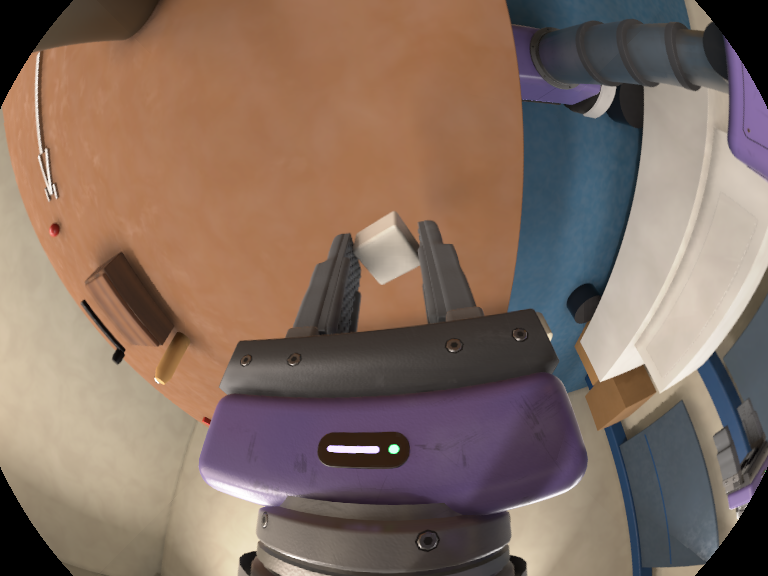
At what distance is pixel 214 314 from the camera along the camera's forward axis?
0.307 m

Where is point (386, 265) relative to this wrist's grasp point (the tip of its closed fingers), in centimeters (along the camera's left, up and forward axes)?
(0.1, -1.2, -0.6)

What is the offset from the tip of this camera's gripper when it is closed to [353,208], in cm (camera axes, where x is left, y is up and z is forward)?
(2.9, 4.4, 6.1)

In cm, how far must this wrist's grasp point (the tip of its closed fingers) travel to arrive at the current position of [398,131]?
9.7

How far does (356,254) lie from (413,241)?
0.112 feet

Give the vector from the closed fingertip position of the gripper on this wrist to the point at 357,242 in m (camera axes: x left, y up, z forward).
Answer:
(0.017, 0.001, -0.008)

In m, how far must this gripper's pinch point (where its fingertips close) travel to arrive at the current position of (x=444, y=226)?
0.092

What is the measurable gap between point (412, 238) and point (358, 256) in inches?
1.34

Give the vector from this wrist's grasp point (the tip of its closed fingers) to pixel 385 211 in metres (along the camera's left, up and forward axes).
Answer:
(0.001, 0.042, 0.062)

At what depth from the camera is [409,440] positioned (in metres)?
0.044

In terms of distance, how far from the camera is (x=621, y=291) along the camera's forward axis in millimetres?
980

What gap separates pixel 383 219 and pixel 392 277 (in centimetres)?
3.4

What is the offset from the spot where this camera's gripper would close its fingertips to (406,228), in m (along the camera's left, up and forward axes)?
(-0.011, 0.010, -0.005)

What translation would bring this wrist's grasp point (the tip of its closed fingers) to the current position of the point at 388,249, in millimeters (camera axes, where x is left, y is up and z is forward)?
(0, -4, -13)

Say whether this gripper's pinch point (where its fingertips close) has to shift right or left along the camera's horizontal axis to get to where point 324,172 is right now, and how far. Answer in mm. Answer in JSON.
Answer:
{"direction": "left", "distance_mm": 51}

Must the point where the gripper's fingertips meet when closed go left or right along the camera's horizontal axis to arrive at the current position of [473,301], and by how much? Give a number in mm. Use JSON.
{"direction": "right", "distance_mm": 29}

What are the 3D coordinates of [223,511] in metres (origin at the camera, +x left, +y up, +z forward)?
(2.033, -2.831, 1.874)

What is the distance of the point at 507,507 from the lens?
31 mm

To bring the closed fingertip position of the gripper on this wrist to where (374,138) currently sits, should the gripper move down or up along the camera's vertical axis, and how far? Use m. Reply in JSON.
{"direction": "up", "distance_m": 0.091}

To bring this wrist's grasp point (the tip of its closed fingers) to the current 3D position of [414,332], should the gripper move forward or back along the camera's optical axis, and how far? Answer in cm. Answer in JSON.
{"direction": "back", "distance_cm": 8.5}
